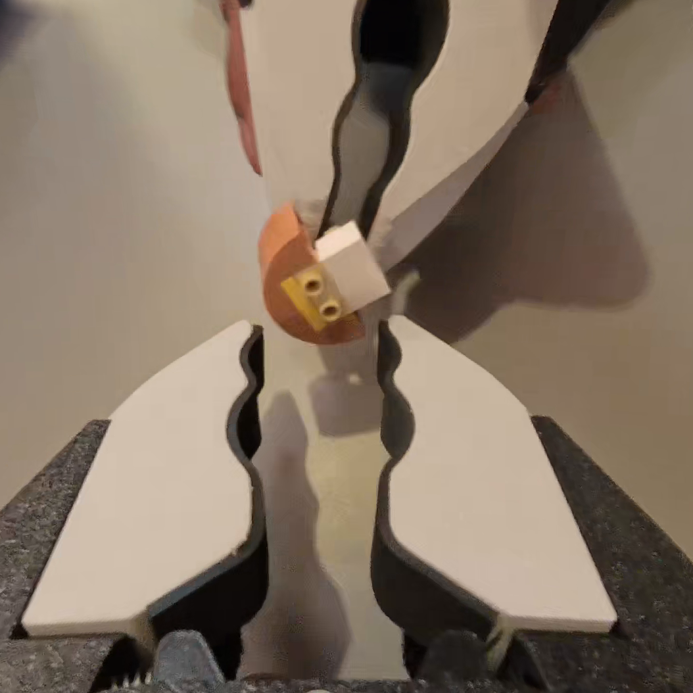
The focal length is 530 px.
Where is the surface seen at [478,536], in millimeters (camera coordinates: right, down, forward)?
(18, 26, 72)

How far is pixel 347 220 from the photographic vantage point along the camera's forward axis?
0.194 metres

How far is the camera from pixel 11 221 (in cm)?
20.6

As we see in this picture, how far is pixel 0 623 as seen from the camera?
59 mm

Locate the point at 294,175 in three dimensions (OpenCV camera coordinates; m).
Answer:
(-0.012, -0.038, 0.119)

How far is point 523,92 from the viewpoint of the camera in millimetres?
120

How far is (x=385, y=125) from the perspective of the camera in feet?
0.703

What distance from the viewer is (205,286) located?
0.189 metres

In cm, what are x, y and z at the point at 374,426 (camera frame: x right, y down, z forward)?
(0.8, 2.5, 16.6)

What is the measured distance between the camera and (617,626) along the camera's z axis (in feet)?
0.205

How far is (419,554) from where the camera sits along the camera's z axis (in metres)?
0.069

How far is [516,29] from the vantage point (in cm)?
11.7

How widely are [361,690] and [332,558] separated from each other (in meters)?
0.103
